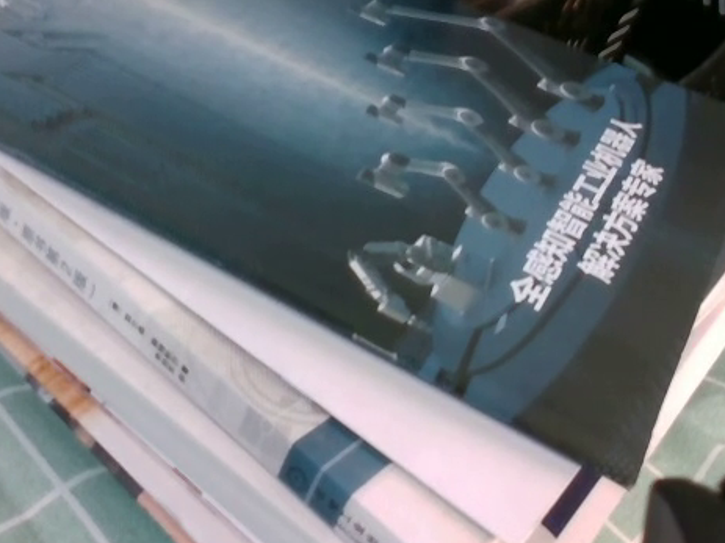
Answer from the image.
### how far away is the book at [154, 413] from the camera in this shot
Measure in millimeters. Format: JSON
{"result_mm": 264}

### What's the camera depth reading for the spot at pixel [135, 121]? Measure in millimeters. Format: JSON
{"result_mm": 314}

### Which has the lower depth value, the spot at pixel [302, 176] or the spot at pixel [680, 453]? Format: JSON
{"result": "spot at pixel [302, 176]"}

### What's the depth to the spot at pixel [443, 135]? Measure in millimeters. Format: JSON
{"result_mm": 343}

### Checking: how far is the spot at pixel [541, 132] from my camera right now? Measure in millimeters. Format: JSON
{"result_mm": 358}

### Estimate how far from the lens the spot at pixel [360, 183] is. Measure in millimeters. Format: JSON
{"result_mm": 315}

### quick q: the spot at pixel [694, 360] under 200 millimetres from the cam? Format: JSON
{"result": false}

